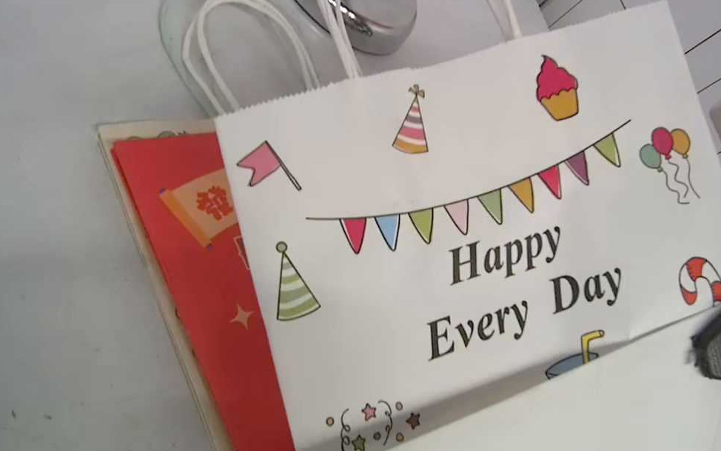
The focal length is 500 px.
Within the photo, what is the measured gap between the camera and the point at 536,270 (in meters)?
0.19

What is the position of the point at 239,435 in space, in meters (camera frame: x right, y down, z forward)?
(-0.052, 0.085, 0.216)

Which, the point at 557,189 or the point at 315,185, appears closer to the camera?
the point at 315,185

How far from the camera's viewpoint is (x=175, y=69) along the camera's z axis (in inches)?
11.04

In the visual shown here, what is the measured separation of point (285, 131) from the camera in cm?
17.4

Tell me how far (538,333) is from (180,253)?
158mm

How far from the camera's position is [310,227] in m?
0.17

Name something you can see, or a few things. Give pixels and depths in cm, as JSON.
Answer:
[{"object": "red bag", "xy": [219, 306], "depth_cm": 23.3}]

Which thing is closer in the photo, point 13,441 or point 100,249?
point 13,441

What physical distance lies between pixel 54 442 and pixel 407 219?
5.82 inches

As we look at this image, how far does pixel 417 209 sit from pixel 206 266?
0.11 m

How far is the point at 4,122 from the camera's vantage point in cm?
21.3

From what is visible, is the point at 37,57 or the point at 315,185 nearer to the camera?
the point at 315,185

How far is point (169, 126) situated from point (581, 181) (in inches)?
7.88

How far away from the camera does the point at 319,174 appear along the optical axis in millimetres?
176

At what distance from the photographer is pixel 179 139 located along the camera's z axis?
0.26 m

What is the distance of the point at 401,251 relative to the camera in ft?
0.59

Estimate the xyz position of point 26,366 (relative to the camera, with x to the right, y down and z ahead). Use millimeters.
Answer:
(-122, 48, 185)
